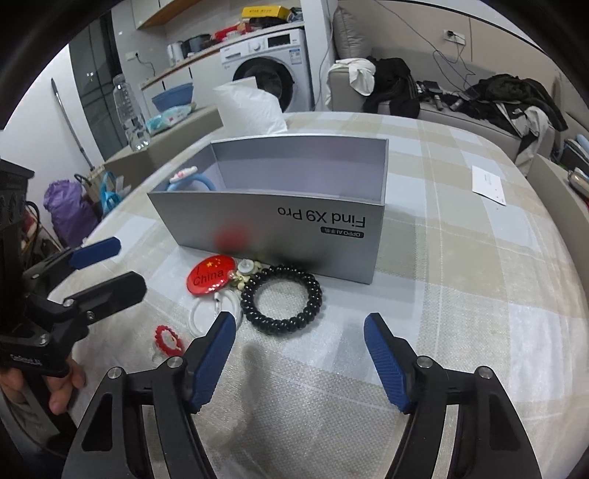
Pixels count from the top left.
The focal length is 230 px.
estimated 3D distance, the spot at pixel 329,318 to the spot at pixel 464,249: 12.5 centimeters
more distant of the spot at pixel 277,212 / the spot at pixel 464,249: The spot at pixel 464,249
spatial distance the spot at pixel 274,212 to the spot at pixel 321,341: 7.7 centimeters
